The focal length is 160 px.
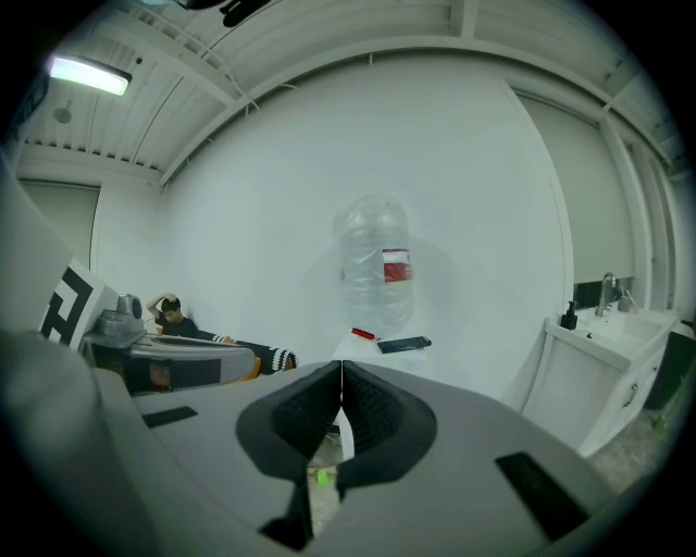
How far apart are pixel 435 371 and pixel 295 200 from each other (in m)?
1.201

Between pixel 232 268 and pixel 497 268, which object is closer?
pixel 497 268

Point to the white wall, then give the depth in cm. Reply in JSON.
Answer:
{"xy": [273, 197], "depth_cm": 94.4}

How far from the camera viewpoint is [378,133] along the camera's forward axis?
718 mm

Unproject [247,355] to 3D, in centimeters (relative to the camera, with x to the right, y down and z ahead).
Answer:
(-9.0, 6.9, 13.1)

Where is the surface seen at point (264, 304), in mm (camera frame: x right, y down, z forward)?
(-517, 152, 999)

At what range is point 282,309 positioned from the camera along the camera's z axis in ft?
3.132

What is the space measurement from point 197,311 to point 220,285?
0.580 meters

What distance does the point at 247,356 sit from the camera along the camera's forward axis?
131 millimetres

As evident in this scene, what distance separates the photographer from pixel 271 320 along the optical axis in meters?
0.989

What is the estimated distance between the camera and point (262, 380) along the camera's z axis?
77 mm

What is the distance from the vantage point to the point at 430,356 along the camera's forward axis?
0.702 metres

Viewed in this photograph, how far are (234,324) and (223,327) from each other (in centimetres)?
18.1

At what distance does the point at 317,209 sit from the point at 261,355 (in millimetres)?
962

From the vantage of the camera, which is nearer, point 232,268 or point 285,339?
point 285,339

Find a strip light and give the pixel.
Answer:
(89,73)

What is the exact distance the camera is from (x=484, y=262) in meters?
0.609

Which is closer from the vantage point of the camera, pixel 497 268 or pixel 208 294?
pixel 497 268

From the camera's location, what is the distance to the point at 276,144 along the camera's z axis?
0.931 m
